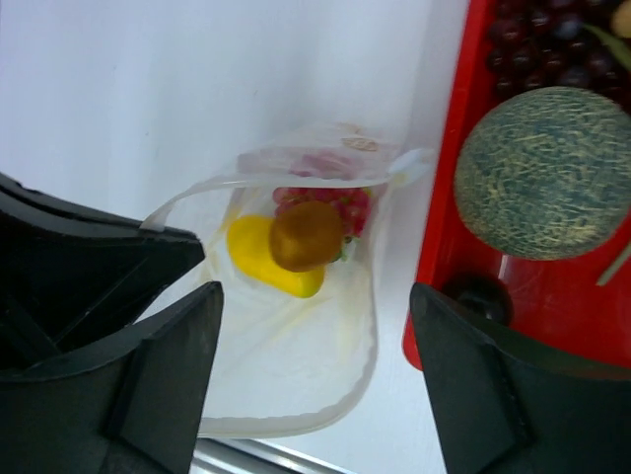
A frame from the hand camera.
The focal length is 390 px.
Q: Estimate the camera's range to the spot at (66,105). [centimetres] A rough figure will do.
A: 54 cm
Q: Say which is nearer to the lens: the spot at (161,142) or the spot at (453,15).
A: the spot at (453,15)
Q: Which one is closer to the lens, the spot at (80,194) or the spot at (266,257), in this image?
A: the spot at (266,257)
